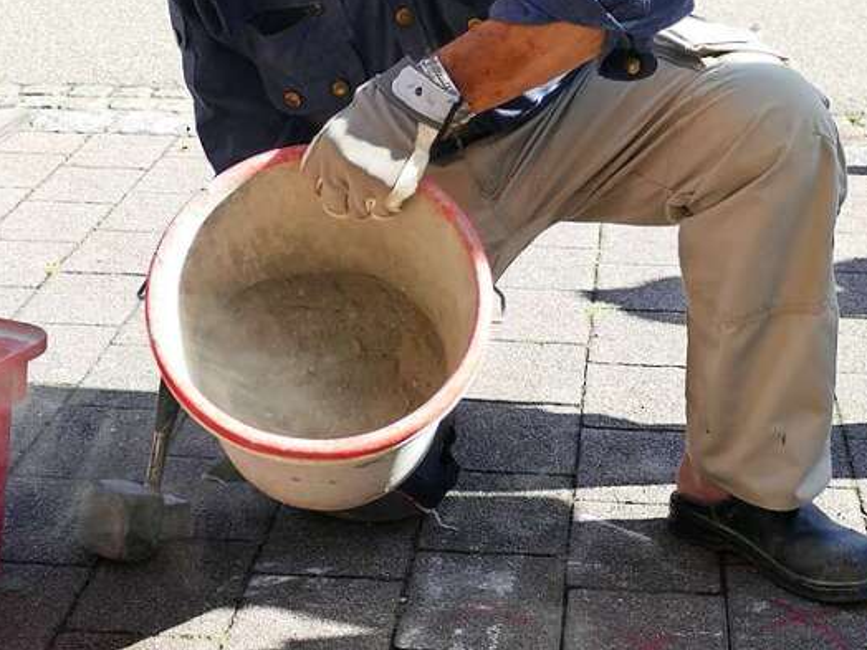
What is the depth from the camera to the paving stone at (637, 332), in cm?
393.4
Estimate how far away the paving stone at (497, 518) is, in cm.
322.9
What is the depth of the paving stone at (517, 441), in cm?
350.8
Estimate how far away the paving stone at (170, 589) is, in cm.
297.9
